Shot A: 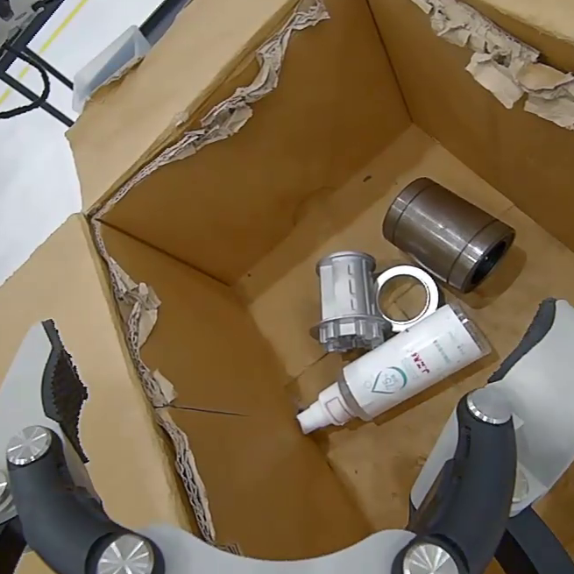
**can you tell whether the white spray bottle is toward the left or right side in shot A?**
Right.

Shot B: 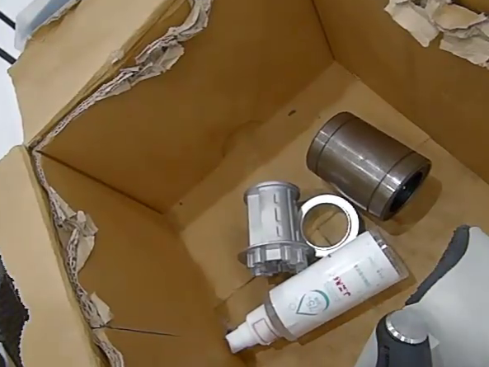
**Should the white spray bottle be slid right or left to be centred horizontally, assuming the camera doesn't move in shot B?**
Left.

